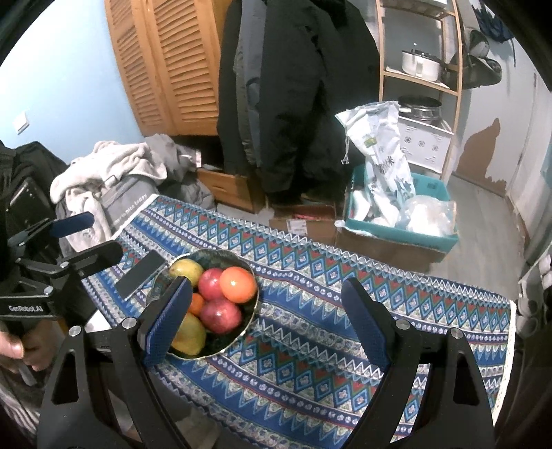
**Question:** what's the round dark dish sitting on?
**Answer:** It's sitting on the table with the blue patterned cloth.

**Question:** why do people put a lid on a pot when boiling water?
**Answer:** The lid traps heat and steam, so the water boils faster and uses less energy.

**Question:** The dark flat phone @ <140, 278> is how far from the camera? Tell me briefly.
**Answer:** About 46.2 cm.

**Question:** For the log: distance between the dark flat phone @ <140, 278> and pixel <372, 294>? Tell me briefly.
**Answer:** Best guess: 53.8 cm.

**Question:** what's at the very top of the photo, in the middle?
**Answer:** Those are dark clothes hanging up, they look like coats or jackets.

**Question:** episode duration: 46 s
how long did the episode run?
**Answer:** The episode ran for 46 seconds.

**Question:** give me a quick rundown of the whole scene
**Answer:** It's a cluttered room seen past a black gripper, with a table under a blue patterned cloth in front. A dish of fruit and a flat dark object sit on the table. Behind it are hanging clothes, a teal bin with plastic bags in it, and a shelf with pots.

